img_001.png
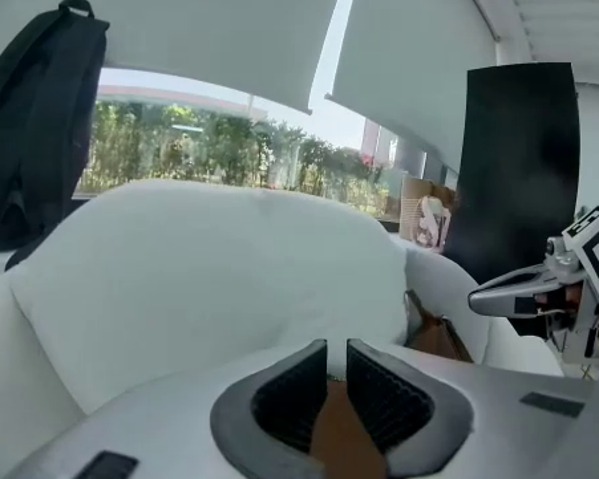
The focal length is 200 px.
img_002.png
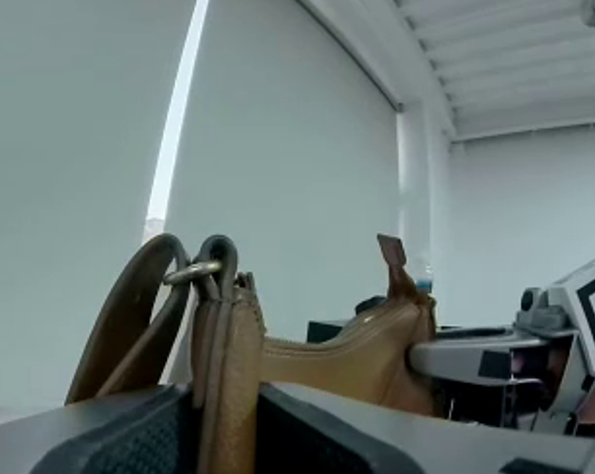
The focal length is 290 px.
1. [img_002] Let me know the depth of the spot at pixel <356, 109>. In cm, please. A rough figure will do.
166
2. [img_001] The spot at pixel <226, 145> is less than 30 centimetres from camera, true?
nope
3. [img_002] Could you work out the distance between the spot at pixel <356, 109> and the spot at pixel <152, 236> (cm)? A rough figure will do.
141
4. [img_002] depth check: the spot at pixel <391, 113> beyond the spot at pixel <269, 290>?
yep
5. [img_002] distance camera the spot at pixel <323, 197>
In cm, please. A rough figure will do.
132
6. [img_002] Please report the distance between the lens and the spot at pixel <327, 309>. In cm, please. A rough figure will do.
134
